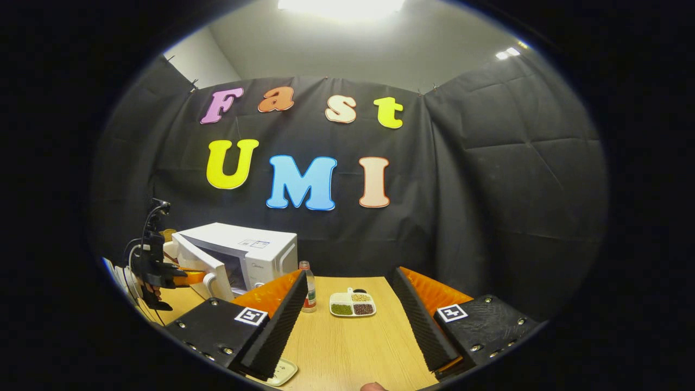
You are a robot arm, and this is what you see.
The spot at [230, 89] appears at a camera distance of 72.6 centimeters.
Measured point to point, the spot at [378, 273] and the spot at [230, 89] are 160.1 centimeters apart.
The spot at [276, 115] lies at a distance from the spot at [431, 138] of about 87.7 centimeters.
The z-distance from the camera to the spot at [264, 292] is 9.8 centimeters.
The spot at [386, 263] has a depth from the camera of 88.2 centimeters.
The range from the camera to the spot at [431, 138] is 84.0 centimeters.
